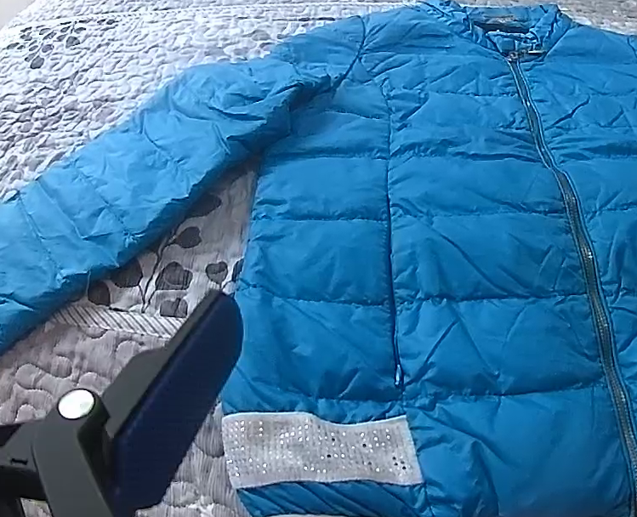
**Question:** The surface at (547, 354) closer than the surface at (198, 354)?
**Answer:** No.

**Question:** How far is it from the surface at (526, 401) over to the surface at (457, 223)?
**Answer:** 12.6 cm.

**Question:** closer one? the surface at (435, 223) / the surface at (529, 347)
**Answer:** The surface at (529, 347).

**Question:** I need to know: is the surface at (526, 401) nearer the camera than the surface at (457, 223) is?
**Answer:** Yes.

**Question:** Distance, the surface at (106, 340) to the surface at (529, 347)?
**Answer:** 26.4 cm.

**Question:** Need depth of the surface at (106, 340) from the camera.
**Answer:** 33.1 cm.

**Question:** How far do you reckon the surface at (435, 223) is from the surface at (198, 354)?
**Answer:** 25.1 cm.

